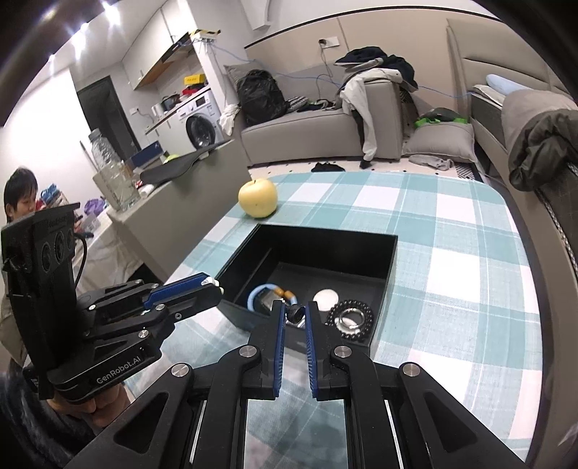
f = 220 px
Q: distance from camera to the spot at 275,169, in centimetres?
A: Around 158.1 cm
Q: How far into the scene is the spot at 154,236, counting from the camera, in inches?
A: Around 16.0 in
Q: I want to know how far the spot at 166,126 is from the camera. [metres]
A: Around 2.097 m
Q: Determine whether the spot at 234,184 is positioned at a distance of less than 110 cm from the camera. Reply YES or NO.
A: YES
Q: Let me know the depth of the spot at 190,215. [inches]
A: Around 18.4 in
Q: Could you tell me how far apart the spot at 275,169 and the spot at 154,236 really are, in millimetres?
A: Around 1316 mm
